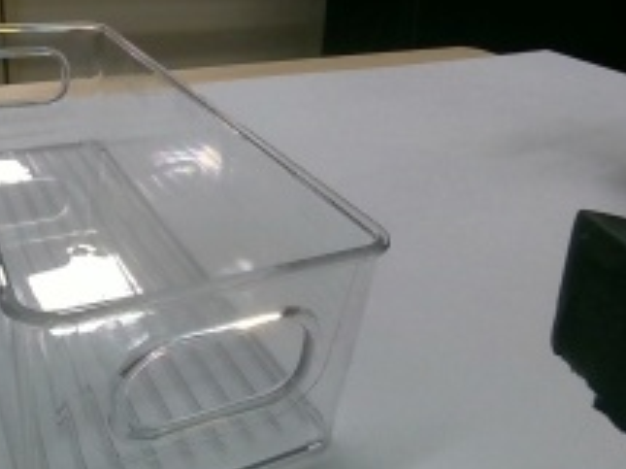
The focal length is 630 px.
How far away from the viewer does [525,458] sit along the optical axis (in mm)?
218

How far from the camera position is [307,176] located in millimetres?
195

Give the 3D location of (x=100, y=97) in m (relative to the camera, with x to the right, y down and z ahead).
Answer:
(-0.122, -0.079, 0.346)

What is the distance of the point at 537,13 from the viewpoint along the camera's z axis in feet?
4.813

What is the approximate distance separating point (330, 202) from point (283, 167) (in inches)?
0.99

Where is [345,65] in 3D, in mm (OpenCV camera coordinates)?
(32, -179, 678)

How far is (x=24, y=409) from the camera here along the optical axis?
0.133 meters

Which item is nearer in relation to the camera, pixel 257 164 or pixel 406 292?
pixel 257 164

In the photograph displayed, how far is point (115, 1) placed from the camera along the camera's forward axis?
1547 millimetres

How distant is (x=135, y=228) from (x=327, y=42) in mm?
1349

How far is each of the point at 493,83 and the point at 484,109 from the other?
0.084 metres

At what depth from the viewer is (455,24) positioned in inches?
63.89

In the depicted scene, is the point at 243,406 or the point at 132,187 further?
the point at 132,187

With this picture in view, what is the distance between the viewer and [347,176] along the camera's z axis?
0.391 m

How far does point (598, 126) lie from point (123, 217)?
15.55 inches

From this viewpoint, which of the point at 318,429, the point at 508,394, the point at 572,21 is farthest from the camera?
the point at 572,21

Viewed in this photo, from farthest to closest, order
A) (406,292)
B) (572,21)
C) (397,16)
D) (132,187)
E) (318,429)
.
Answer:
(397,16)
(572,21)
(132,187)
(406,292)
(318,429)

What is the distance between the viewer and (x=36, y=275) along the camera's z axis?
256 millimetres

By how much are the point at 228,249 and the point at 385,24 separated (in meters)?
1.504

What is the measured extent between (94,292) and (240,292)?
13.0 centimetres

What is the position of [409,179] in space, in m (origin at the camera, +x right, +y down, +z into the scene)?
(0.056, -0.034, 0.397)

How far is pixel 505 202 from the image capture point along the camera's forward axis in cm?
38.8

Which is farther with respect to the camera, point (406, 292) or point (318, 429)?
point (406, 292)
